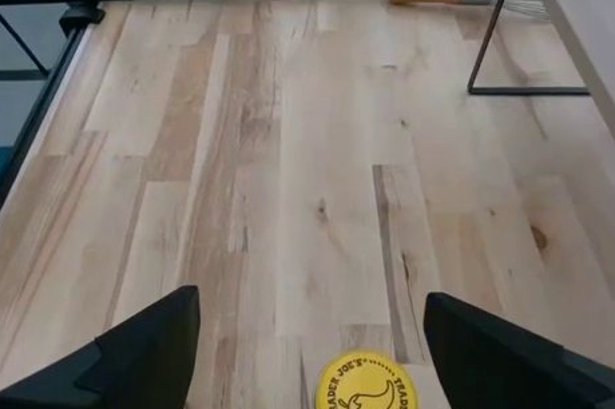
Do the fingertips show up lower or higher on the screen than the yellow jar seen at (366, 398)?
higher
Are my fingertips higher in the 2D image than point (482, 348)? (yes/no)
yes
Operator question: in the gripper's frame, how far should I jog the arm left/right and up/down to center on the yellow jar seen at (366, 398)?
right by 3.3 cm, down by 8.8 cm
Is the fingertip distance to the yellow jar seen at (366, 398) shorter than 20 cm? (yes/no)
yes
